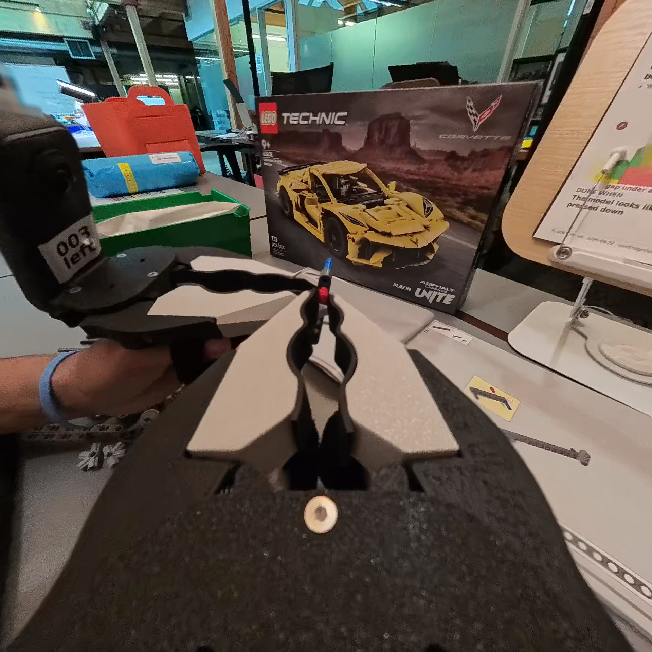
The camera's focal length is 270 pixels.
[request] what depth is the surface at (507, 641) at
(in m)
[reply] 0.037 m
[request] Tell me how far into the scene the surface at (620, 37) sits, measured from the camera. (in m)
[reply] 0.239 m
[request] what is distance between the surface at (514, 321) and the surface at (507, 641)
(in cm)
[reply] 44.2 cm
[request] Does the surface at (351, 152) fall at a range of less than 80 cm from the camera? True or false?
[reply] true
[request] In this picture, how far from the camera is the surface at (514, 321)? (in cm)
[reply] 39.8 cm
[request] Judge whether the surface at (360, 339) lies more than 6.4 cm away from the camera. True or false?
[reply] true
